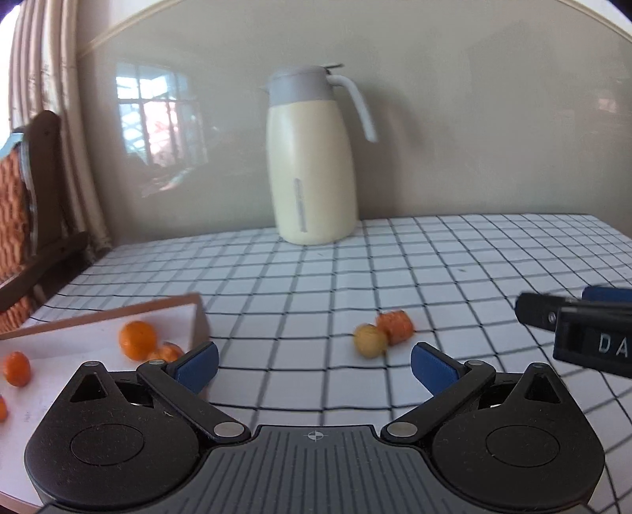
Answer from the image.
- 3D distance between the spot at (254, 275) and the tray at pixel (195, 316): 0.162 meters
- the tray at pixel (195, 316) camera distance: 0.231 meters
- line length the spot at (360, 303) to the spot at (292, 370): 0.110 meters
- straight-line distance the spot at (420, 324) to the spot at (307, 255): 0.212 meters
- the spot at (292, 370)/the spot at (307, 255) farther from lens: the spot at (307, 255)
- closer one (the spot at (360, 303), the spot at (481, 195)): the spot at (360, 303)
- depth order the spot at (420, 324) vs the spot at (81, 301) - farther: the spot at (81, 301)
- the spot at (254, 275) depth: 0.389 meters
